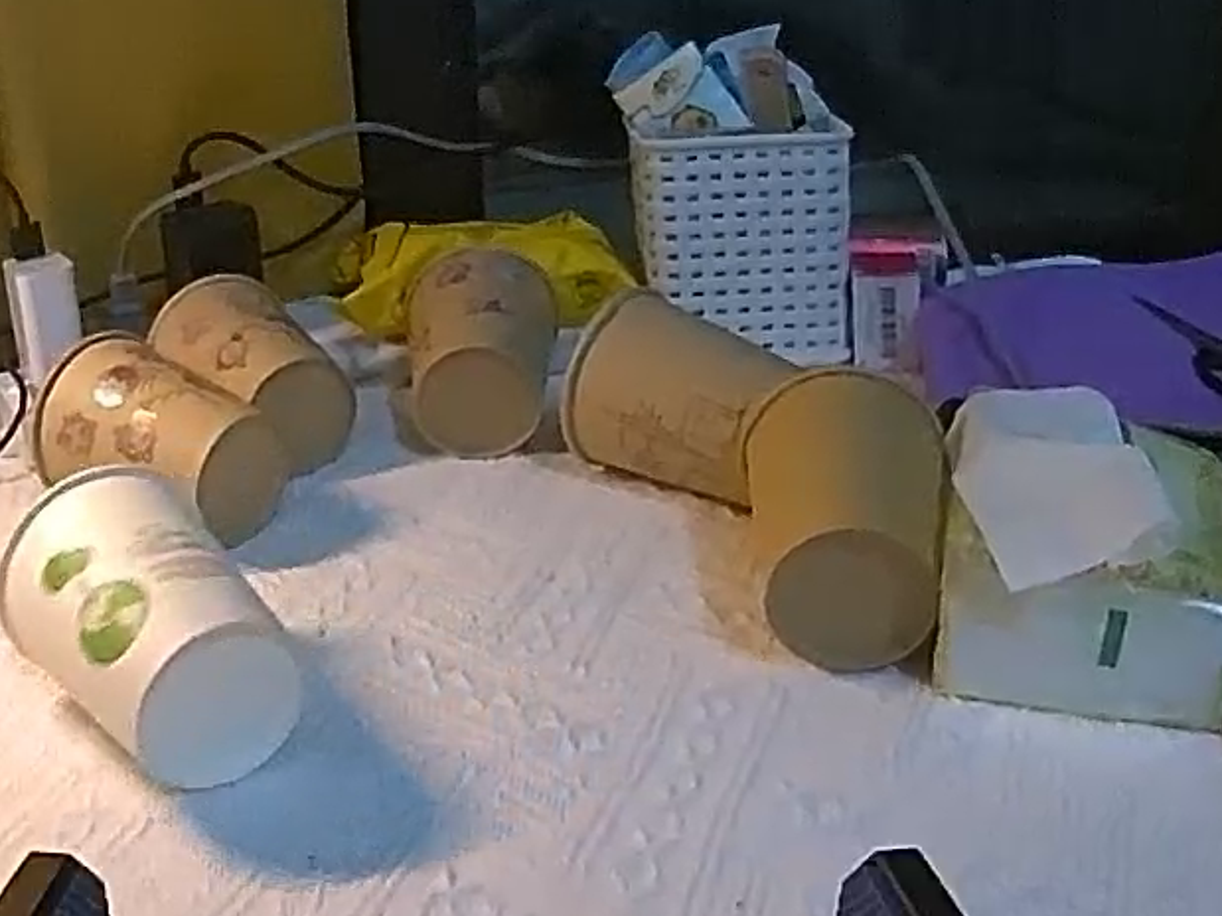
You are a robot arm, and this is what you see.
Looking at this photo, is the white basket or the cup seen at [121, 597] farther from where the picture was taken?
the white basket
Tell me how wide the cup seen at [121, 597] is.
5.6 cm
